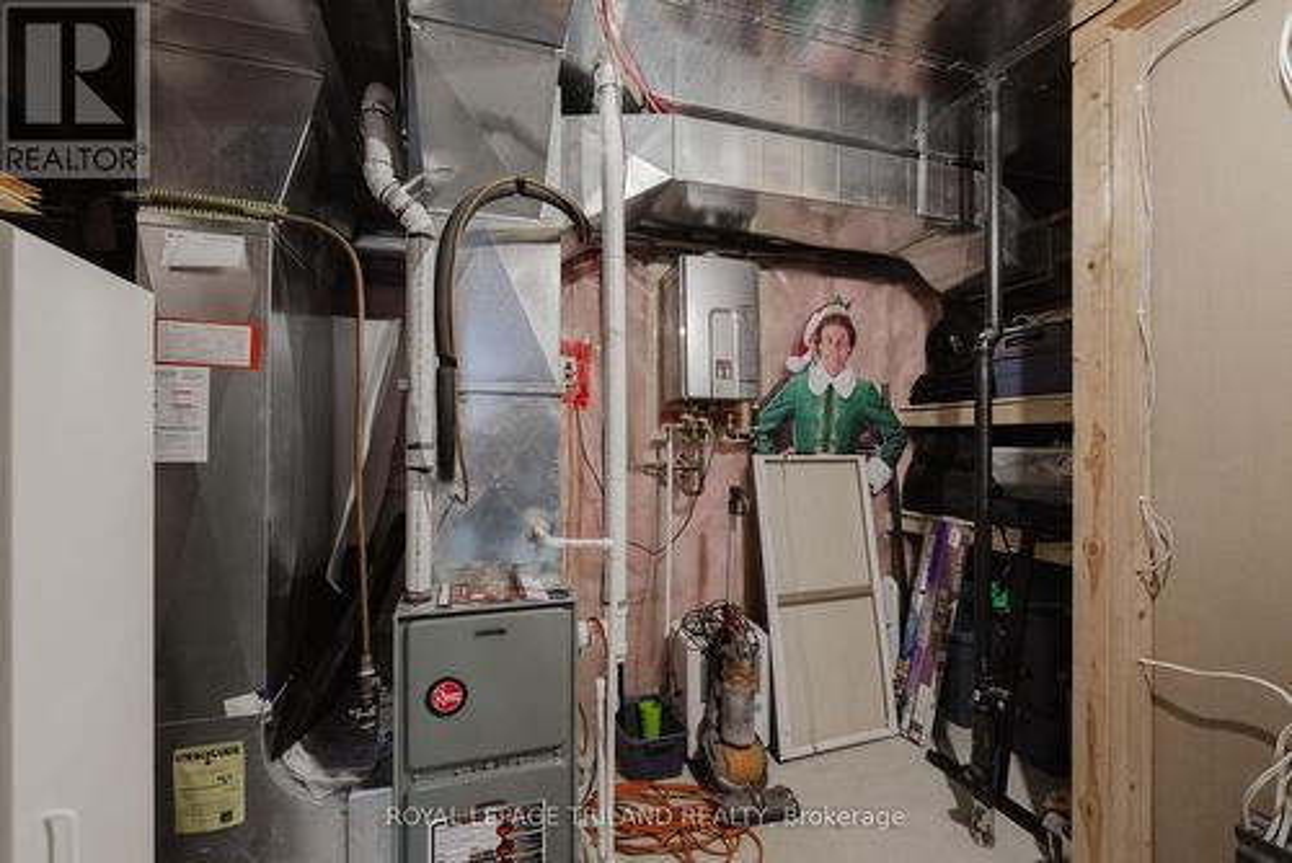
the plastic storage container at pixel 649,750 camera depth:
6.9ft
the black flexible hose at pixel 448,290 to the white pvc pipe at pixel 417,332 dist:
0.5ft
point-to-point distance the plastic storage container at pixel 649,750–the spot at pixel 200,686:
4.2ft
